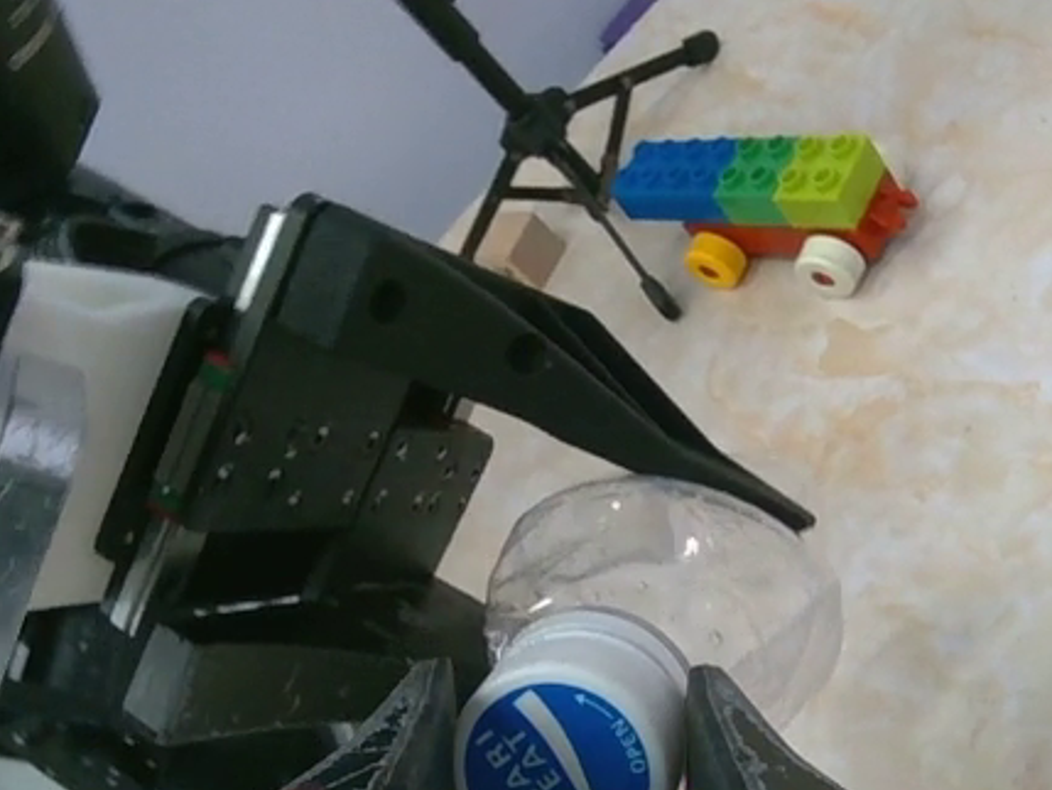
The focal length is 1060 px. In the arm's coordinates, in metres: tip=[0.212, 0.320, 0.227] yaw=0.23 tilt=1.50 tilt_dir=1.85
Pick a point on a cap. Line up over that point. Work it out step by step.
Cap: pixel (572, 717)
Where the gripper would land: (578, 685)
Gap right in the image ≈ 0.008 m
Gap up in the image ≈ -0.012 m
Image right, in the arm's axes = (cos(yaw), sin(yaw)) = (cos(0.23), sin(0.23)) = (0.974, 0.228)
Image up, in the arm's axes = (-sin(yaw), cos(yaw)) = (-0.228, 0.974)
Move = gap right × image right + gap up × image up = 0.008 × (0.974, 0.228) + (-0.012) × (-0.228, 0.974) = (0.011, -0.010) m
Goal = tip + move = (0.212, 0.320) + (0.011, -0.010) = (0.223, 0.310) m
Distance to move = √(0.011² + (-0.010)²) = 0.015 m
Lined up before moving (within 0.02 m)? 0.015 < 0.02, so yes
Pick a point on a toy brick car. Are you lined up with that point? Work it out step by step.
Toy brick car: pixel (798, 199)
Where the gripper would land: (578, 685)
Gap right in the image ≈ -0.007 m (measured in the arm's xy plane; from this camera angle, the point appears right of the landing spot)
Gap up in the image ≈ 0.287 m
Image right, in the arm's axes = (cos(yaw), sin(yaw)) = (cos(0.23), sin(0.23)) = (0.974, 0.228)
Image up, in the arm's axes = (-sin(yaw), cos(yaw)) = (-0.228, 0.974)
Move = gap right × image right + gap up × image up = -0.007 × (0.974, 0.228) + 0.287 × (-0.228, 0.974) = (-0.072, 0.278) m
Goal = tip + move = (0.212, 0.320) + (-0.072, 0.278) = (0.140, 0.598) m
Distance to move = √((-0.072)² + 0.278²) = 0.287 m
Lined up (within 0.02 m)? 0.287 ≥ 0.02, so no
